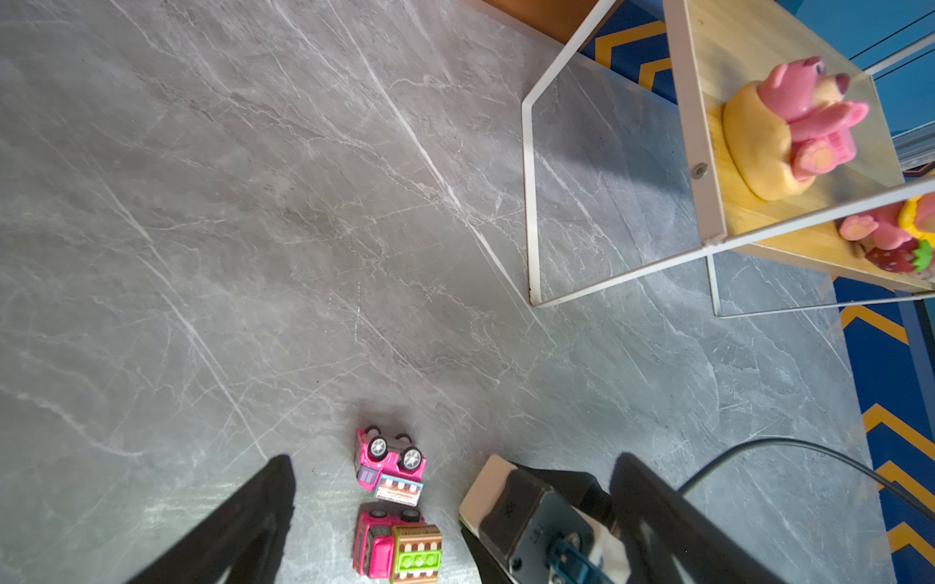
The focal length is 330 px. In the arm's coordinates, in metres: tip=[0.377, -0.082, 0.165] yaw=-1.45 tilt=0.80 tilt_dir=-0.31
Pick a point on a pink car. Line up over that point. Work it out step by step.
Pink car: pixel (391, 461)
Spot straight below the gripper: (365, 416)
Gap right in the image ≈ 0.012 m
Gap up in the image ≈ -0.023 m
Image right, in the arm's axes = (cos(yaw), sin(yaw)) = (cos(-1.45), sin(-1.45)) = (0.121, -0.993)
Image up, in the arm's axes = (-sin(yaw), cos(yaw)) = (0.993, 0.121)
Move = gap right · image right + gap up · image up = 0.012 · (0.121, -0.993) + (-0.023) · (0.993, 0.121) = (-0.021, -0.015) m
Goal = tip + move = (0.377, -0.082) + (-0.021, -0.015) = (0.356, -0.097) m
Length of the move = √((-0.021)² + (-0.015)²) = 0.026 m
Already lined up (within 0.02 m)? 0.026 ≥ 0.02, so no
